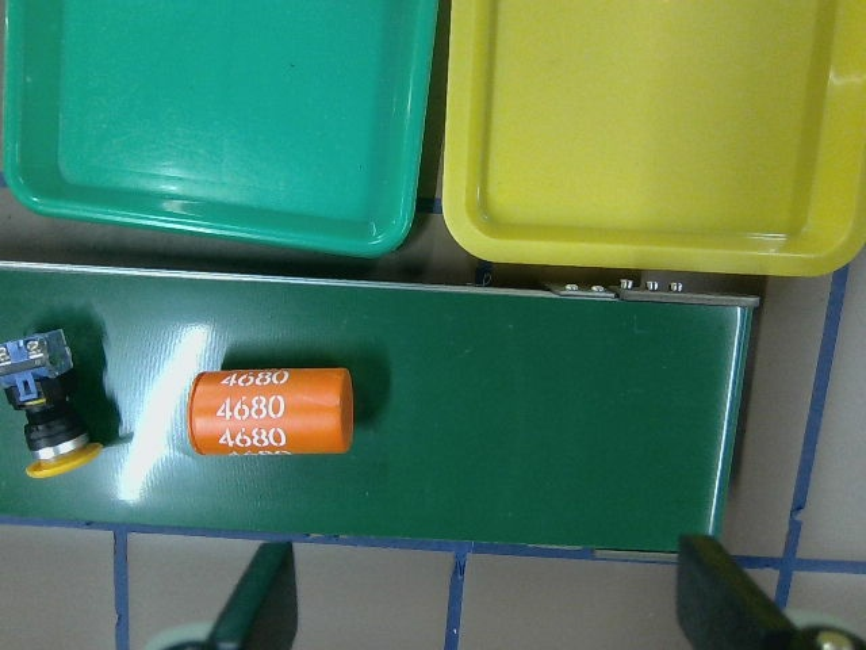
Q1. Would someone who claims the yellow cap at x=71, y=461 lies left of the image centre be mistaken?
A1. no

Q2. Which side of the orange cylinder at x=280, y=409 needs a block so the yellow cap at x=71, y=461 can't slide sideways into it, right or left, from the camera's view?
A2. left

